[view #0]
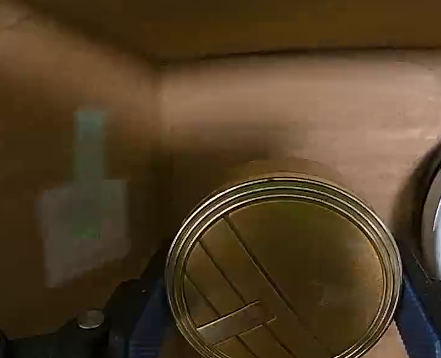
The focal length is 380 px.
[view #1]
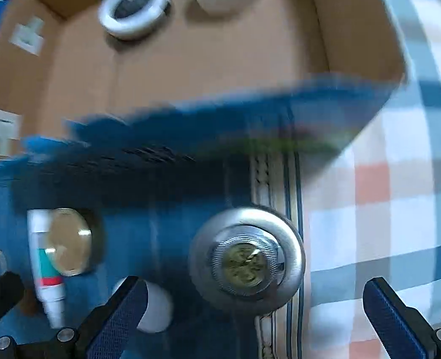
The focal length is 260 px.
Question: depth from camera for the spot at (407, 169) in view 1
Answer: 17.9 cm.

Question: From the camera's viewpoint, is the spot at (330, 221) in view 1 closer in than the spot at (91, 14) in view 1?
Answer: Yes.

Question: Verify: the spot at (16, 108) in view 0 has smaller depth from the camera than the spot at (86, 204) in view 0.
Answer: Yes.

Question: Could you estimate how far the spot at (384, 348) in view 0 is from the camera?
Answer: 16.0 cm.

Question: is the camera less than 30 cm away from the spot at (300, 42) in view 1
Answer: Yes.

